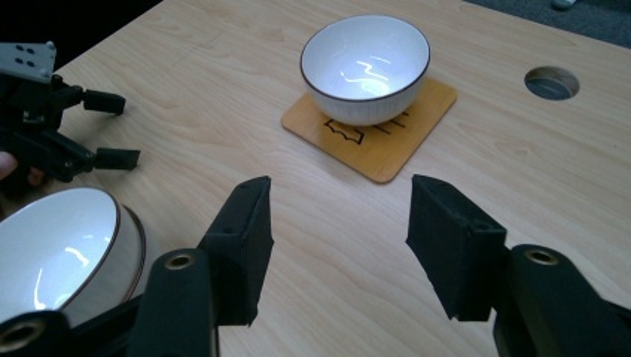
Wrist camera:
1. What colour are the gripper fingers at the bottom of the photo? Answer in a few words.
Black
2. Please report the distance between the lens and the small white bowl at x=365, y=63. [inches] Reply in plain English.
12.3 inches from the camera.
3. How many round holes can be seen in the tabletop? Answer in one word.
One
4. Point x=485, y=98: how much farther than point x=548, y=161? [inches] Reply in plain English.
1.7 inches behind.
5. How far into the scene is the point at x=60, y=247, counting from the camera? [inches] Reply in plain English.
The depth is 8.3 inches.
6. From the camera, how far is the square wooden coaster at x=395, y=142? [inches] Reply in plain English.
It's roughly 12.4 inches from the lens.
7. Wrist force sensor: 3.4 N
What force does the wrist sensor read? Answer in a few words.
3.4 N
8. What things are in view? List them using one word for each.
Bowls, coaster, table, grippers
